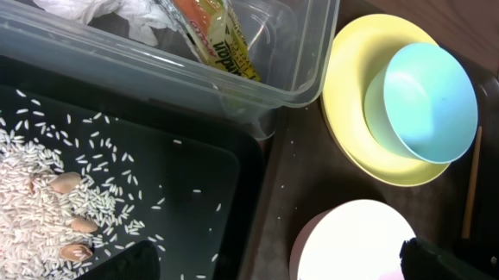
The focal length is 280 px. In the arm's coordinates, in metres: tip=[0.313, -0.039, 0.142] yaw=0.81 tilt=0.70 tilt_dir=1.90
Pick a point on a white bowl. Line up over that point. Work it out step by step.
White bowl: pixel (346, 276)
Spot straight below the gripper: (212, 221)
Error right in the picture ≈ 0.126 m
Error up in the picture ≈ -0.053 m
Picture right, in the arm's axes = (cos(yaw), sin(yaw)) = (cos(0.81), sin(0.81)) = (0.689, 0.724)
Picture up, in the arm's axes = (-sin(yaw), cos(yaw)) = (-0.724, 0.689)
Move = error right × picture right + error up × picture up = 0.126 × (0.689, 0.724) + (-0.053) × (-0.724, 0.689) = (0.125, 0.055) m
Goal = tip + move = (0.313, -0.039) + (0.125, 0.055) = (0.438, 0.016) m
Distance to move = √(0.125² + 0.055²) = 0.137 m
Lined up before moving (within 0.02 m)? 0.137 ≥ 0.02, so no
